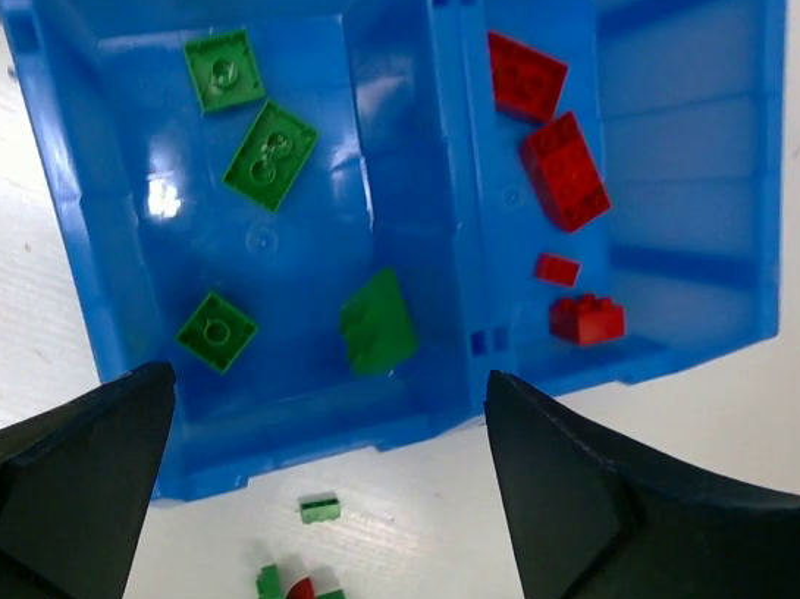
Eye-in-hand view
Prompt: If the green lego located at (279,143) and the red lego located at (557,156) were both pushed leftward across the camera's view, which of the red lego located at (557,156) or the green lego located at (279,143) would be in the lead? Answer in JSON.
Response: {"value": "the green lego"}

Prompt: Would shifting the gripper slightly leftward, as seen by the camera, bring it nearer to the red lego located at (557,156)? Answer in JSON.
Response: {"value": "no"}

